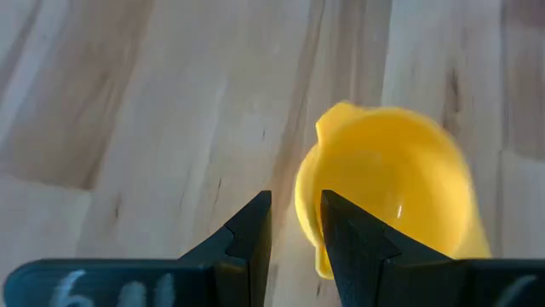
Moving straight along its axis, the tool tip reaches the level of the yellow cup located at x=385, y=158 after 3.1 cm.
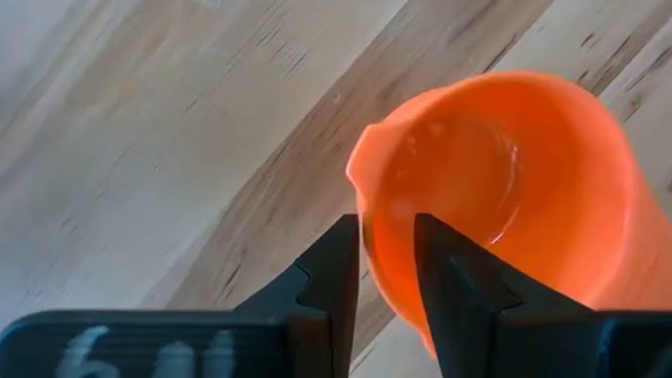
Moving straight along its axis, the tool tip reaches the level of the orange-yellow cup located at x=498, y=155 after 5.3 cm.
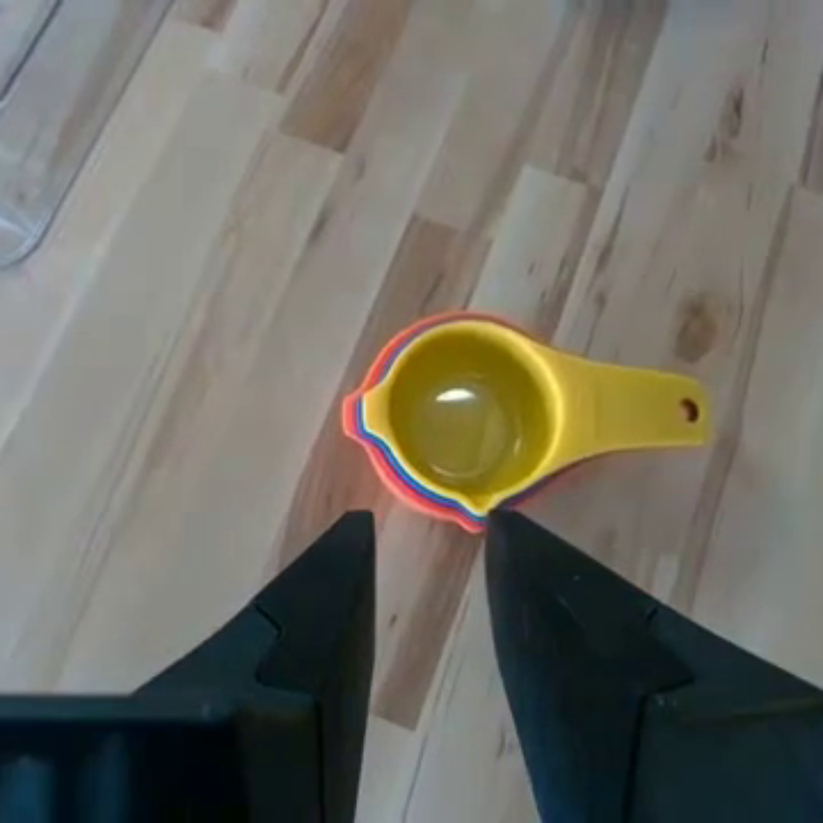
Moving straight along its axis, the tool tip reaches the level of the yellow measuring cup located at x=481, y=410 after 20.1 cm.
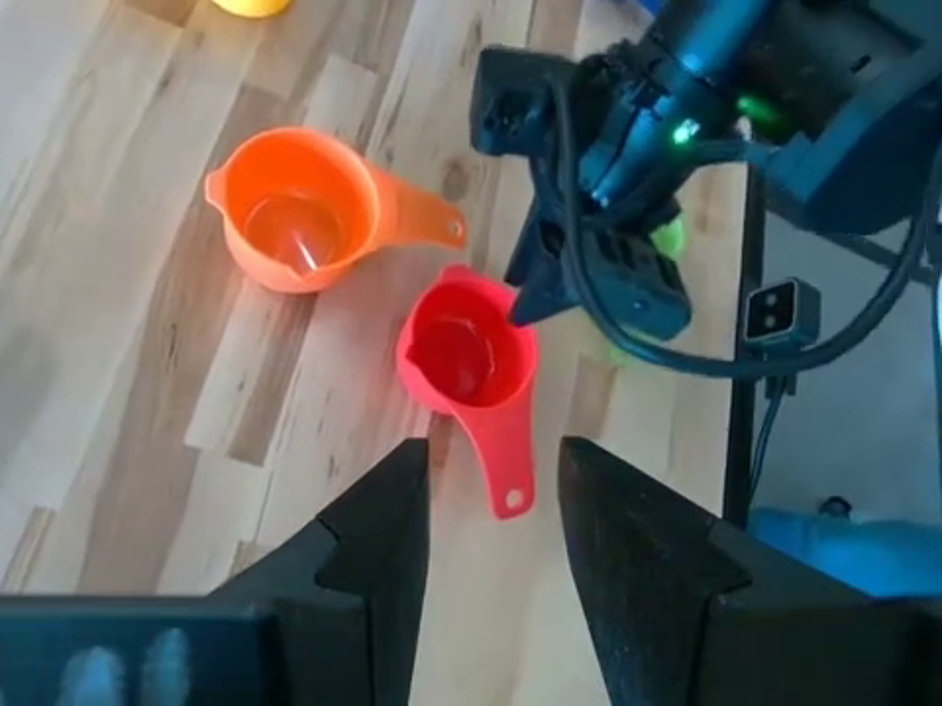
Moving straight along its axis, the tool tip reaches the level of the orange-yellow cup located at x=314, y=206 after 31.1 cm.
